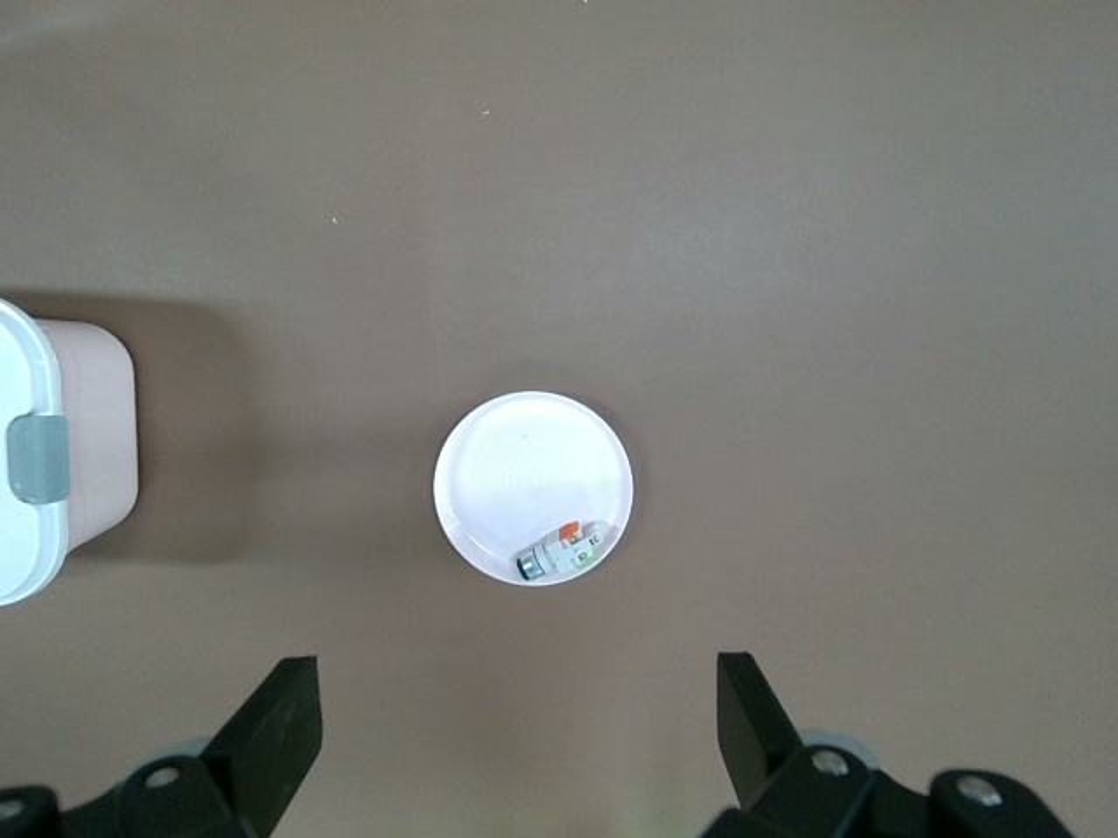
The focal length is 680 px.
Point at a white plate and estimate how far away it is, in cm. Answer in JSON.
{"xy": [533, 472], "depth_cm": 63.5}
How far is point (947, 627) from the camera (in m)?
0.651
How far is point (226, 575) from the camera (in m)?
0.661
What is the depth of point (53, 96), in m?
0.601
